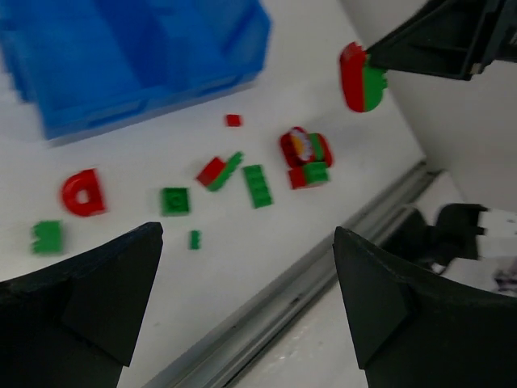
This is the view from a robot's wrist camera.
If the green square near (174, 197) slid into the small green brick near (47, 232), which way would the small green brick near (47, 232) get knocked from the camera's view, right or left?
[A] left
[B] right
A
If the small green brick near (47, 232) had been mistakenly moved to exactly where the green square near (174, 197) is, which way would it need to go back in the image, right or left?
[A] right
[B] left
B
